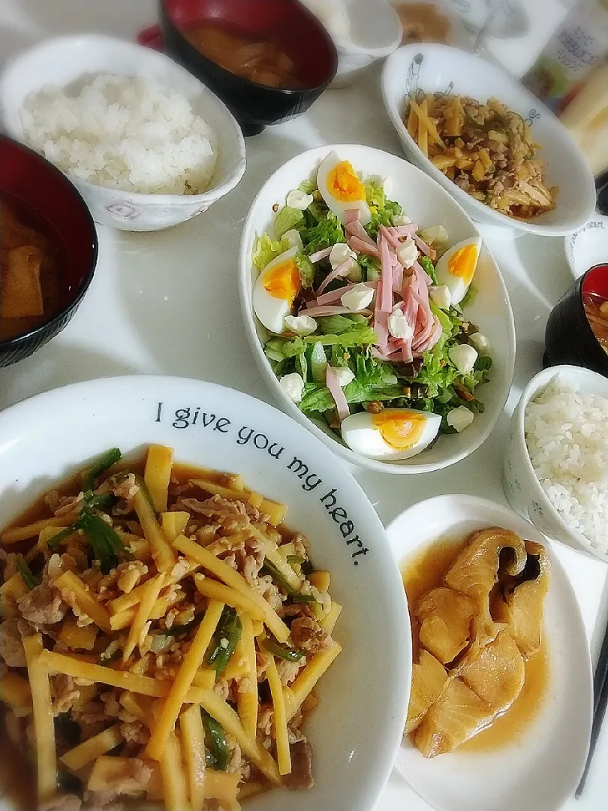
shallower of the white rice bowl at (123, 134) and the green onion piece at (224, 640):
the green onion piece
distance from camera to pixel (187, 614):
16.0 inches
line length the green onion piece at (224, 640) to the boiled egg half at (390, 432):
6.3 inches
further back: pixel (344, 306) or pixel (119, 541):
pixel (344, 306)
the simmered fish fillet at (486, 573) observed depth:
19.9 inches
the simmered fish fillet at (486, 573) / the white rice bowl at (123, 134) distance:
12.7 inches
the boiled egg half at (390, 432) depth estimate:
20.0 inches
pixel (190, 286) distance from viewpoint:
21.2 inches
